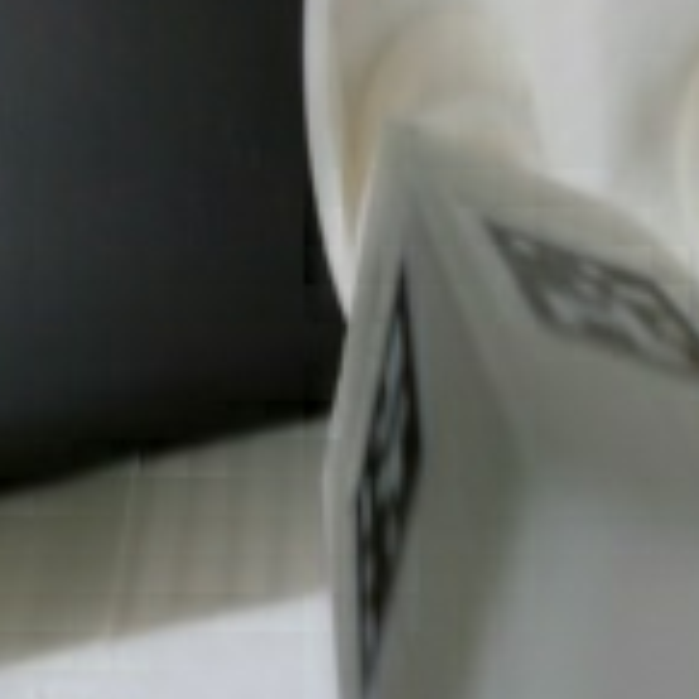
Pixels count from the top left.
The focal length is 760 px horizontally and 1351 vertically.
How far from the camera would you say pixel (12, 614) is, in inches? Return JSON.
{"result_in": 6.1}
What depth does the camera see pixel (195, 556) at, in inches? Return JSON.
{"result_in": 6.0}
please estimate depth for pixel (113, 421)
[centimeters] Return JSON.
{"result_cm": 16.5}
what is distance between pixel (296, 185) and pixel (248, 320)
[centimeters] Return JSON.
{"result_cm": 2.0}
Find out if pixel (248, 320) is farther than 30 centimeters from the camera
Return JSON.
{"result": false}
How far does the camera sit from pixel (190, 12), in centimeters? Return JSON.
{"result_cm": 13.5}
